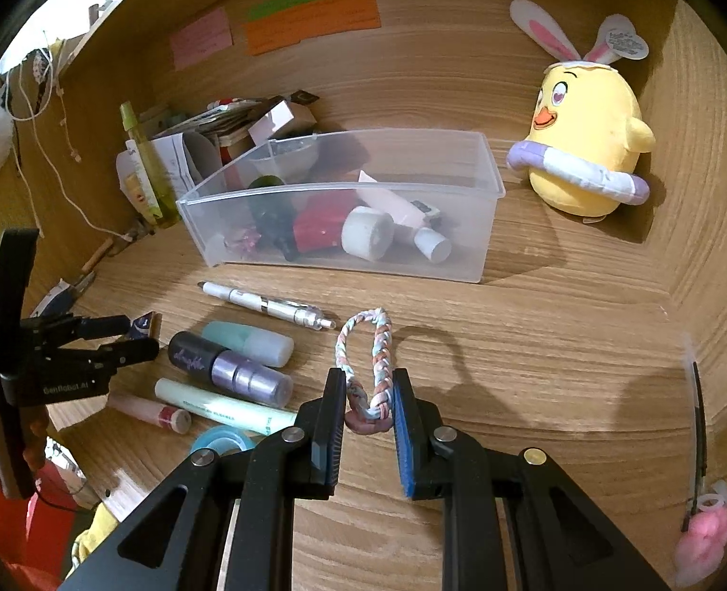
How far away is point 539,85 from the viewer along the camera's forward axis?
257 millimetres

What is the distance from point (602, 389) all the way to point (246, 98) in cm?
57.3

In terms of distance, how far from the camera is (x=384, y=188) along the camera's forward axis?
16.8 cm

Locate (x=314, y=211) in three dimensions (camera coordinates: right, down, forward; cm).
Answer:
(-3.4, -5.8, 19.5)

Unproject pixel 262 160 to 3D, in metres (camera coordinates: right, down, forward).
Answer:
(-0.122, -0.165, 0.317)

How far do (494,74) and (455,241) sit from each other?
288 millimetres

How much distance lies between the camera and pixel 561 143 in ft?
0.64

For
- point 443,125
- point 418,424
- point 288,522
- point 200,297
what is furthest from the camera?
point 443,125

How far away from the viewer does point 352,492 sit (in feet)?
0.38

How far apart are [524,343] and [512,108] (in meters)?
0.33

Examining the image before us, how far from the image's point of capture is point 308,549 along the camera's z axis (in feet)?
0.31

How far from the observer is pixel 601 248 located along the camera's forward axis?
0.21 metres

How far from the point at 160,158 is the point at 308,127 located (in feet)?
0.75

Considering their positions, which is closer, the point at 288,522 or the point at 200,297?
the point at 288,522

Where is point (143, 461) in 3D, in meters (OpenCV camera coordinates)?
(-0.141, 0.104, 0.126)

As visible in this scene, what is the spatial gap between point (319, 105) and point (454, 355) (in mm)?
401

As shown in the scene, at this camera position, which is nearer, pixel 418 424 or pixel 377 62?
pixel 418 424

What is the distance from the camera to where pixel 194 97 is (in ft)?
1.28

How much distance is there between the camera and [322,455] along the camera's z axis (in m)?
0.07

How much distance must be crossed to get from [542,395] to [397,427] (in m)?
0.10

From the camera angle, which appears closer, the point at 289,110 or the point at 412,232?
the point at 412,232

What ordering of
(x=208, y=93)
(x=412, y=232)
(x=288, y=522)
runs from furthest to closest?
(x=208, y=93), (x=412, y=232), (x=288, y=522)

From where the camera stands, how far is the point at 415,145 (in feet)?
0.92
